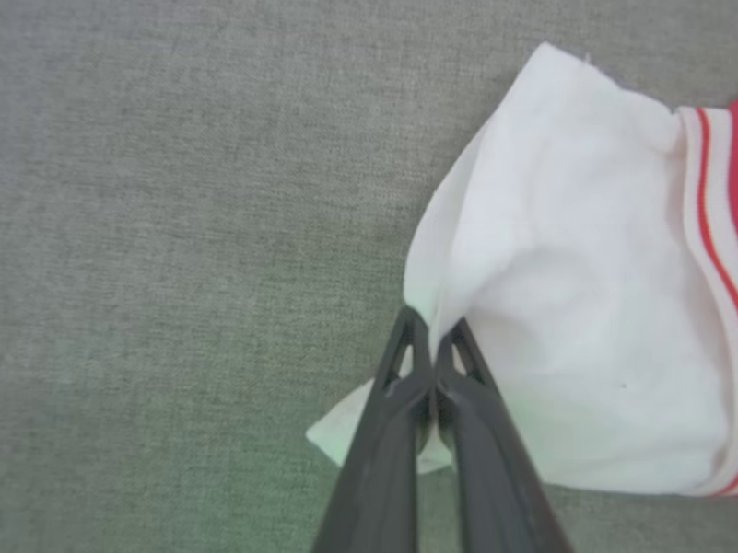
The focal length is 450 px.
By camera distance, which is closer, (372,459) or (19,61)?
(372,459)

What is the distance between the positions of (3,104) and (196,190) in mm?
68

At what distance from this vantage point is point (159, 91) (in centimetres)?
14.2

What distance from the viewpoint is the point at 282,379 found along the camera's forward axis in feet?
0.423

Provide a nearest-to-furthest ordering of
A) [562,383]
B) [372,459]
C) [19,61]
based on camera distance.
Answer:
1. [372,459]
2. [562,383]
3. [19,61]

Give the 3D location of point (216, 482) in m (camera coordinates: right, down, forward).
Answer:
(-0.041, 0.055, 0.128)

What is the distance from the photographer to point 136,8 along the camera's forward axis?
0.486 ft

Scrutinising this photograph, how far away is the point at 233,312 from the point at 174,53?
85 mm

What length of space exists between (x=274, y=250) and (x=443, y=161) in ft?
0.187

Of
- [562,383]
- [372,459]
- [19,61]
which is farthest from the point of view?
[19,61]

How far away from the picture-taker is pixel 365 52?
14.1 cm

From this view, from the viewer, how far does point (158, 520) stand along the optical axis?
127mm

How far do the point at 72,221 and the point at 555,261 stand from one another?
13.5 centimetres

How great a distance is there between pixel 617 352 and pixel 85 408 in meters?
0.142

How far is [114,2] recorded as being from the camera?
0.149m

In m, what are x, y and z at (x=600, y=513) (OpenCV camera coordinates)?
(0.066, 0.069, 0.123)

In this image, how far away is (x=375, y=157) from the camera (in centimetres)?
13.5

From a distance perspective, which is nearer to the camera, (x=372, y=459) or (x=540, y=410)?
(x=372, y=459)

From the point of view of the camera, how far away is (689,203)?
0.117 metres

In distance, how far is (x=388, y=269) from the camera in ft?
0.428

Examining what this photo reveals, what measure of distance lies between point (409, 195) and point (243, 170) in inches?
1.95

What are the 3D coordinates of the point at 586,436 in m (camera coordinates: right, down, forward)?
(0.054, 0.041, 0.108)
